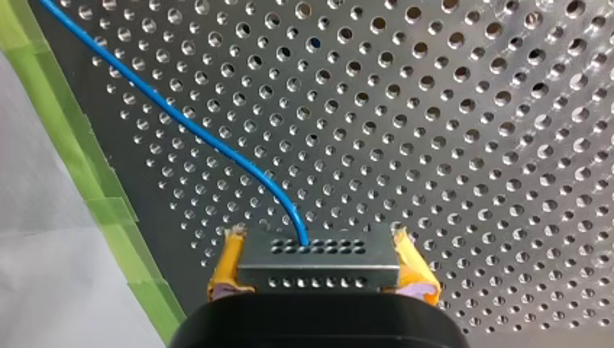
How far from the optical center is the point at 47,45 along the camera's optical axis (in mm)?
304

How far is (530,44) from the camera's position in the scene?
0.24 meters

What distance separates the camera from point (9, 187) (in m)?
0.40

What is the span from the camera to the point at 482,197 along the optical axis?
0.965ft

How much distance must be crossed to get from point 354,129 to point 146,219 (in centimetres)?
19.6

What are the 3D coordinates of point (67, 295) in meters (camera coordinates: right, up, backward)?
(-0.250, -0.112, -0.453)

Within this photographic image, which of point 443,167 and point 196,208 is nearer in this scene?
point 443,167

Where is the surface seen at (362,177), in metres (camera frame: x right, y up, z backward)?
(0.038, 0.006, -0.305)

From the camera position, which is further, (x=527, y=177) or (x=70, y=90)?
(x=70, y=90)

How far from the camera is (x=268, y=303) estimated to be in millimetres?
87

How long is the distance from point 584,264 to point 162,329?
0.38 m

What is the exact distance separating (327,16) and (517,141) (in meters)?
0.14

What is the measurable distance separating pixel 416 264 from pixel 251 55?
0.20 m

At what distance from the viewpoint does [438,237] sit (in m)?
0.32

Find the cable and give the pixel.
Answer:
(222, 147)

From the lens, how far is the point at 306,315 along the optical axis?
0.274 feet

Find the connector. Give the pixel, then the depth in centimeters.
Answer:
(319, 251), 11.6 centimeters

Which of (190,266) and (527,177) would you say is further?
(190,266)

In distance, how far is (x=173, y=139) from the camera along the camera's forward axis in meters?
0.32
